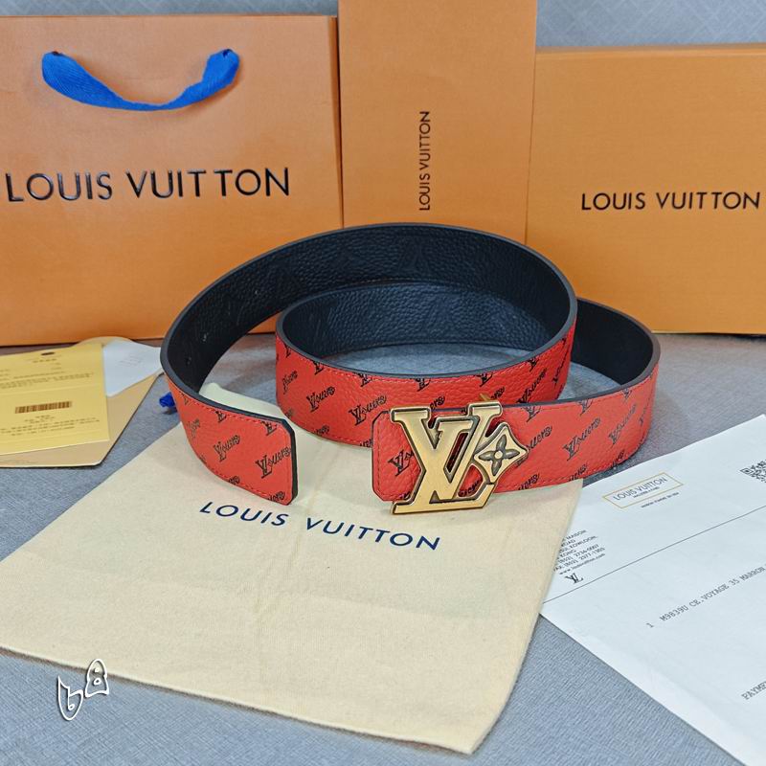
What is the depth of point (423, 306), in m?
0.445
